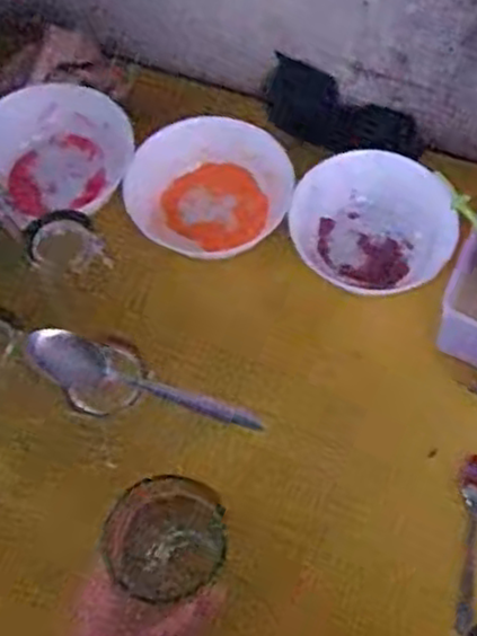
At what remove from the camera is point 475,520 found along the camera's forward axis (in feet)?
1.978

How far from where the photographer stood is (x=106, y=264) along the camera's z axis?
615mm

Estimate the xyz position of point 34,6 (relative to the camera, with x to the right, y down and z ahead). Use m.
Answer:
(-0.177, -0.276, 0.721)

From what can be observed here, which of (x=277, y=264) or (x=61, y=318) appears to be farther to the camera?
(x=277, y=264)

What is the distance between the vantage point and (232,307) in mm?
716

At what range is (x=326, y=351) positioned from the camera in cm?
70.2

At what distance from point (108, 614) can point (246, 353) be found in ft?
0.875

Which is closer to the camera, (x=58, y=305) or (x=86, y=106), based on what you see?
(x=58, y=305)

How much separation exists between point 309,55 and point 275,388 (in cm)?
30.4

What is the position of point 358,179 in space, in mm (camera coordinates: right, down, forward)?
(111, -126, 707)

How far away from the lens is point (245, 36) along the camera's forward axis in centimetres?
71.0

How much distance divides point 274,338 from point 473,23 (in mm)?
317

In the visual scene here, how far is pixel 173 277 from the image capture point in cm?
71.5

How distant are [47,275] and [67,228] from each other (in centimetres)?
3.8

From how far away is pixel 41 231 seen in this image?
0.594m

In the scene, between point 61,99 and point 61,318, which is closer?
point 61,318

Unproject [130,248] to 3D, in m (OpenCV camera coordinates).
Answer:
(-0.093, -0.061, 0.707)

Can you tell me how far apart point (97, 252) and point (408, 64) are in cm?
32.0

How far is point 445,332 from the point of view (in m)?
0.629

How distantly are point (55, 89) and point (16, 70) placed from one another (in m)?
0.045

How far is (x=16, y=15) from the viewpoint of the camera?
2.384ft
